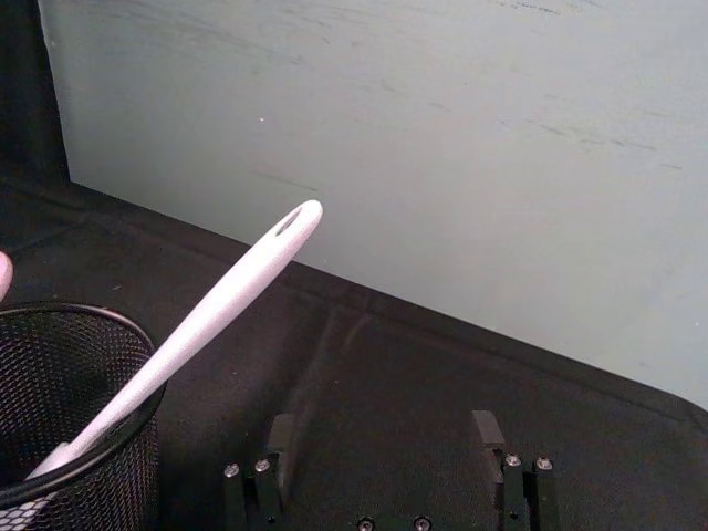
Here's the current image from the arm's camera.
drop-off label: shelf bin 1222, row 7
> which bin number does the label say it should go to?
bin 1222
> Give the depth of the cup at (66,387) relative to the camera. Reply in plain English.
The distance from the camera to the cup at (66,387) is 197 mm.
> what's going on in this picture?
a pale utensil with a long handle leans in a black mesh holder on dark fabric, with a plain grey panel behind and the gripper's jaws at the bottom edge.
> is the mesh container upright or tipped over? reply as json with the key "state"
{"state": "upright"}
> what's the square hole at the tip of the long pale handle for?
the hole there isn't square, it's a long narrow slot, probably for hanging it up.
